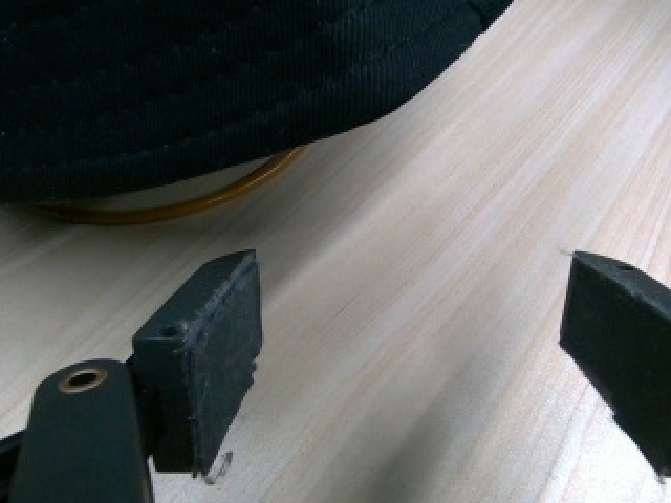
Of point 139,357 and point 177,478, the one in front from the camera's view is point 139,357.
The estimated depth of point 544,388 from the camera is 14.2 cm.
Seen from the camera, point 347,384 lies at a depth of 14.6 cm.
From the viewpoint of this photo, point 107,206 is 19.2 cm away.
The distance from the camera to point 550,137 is 21.3 cm.
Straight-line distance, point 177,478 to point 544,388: 11.3 cm.
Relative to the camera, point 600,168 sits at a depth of 20.0 cm.
